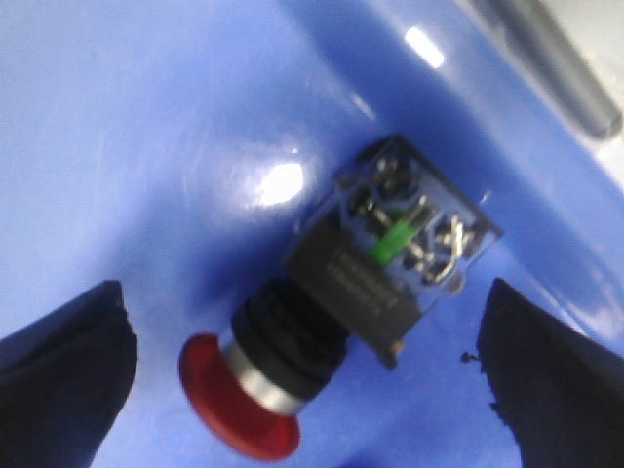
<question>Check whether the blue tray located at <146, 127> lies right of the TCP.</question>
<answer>no</answer>
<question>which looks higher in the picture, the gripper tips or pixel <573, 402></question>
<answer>the gripper tips</answer>
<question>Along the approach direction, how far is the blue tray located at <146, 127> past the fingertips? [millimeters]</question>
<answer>29</answer>
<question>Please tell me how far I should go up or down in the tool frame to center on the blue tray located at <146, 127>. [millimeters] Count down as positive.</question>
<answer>-49</answer>
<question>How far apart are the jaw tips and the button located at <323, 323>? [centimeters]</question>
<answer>1.4</answer>
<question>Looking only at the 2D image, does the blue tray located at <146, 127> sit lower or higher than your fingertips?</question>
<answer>higher</answer>
